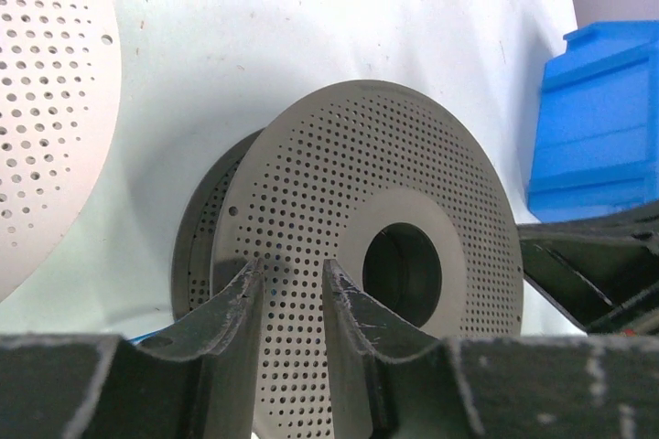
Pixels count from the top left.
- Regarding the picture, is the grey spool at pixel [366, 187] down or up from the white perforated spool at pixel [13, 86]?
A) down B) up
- A
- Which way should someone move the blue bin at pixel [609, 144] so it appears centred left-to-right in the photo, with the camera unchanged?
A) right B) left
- B
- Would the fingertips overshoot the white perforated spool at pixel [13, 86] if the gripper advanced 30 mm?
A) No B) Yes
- B
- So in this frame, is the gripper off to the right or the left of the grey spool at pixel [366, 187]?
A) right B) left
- B
